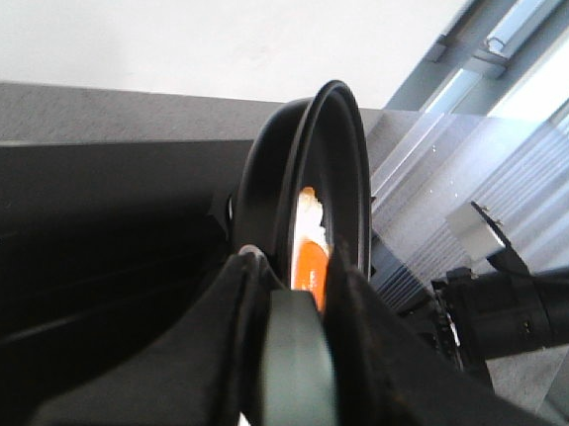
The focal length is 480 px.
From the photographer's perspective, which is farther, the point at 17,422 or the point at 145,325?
the point at 145,325

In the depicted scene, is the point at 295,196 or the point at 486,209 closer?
the point at 295,196

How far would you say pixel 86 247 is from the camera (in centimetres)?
41.6

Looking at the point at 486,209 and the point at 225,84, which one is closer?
the point at 486,209

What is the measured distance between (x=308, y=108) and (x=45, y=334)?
0.893ft

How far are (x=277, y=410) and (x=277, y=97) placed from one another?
78.9 centimetres

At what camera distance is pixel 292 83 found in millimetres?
830

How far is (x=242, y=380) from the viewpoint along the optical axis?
0.083 metres

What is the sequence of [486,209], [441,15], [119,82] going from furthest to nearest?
1. [441,15]
2. [119,82]
3. [486,209]

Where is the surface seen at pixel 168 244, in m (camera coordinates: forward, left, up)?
(0.466, 0.109, -0.030)

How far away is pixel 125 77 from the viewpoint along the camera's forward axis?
600mm

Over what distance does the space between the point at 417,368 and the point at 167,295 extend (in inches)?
14.43

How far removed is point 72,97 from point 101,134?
0.213 ft

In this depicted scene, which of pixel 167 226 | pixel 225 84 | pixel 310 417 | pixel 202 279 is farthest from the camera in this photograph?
pixel 225 84

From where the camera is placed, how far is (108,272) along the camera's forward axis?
1.337 feet

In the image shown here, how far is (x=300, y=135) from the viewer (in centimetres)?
17.0

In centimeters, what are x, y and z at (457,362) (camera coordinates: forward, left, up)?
(34.5, -12.1, -10.4)

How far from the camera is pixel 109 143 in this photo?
54.0 centimetres

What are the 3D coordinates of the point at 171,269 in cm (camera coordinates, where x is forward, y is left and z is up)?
(44.2, 10.1, -5.0)

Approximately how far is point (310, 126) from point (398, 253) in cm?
55.0

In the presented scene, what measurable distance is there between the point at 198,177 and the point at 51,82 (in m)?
0.190

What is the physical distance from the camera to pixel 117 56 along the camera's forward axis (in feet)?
1.867

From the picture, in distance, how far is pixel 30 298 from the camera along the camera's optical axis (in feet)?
1.186
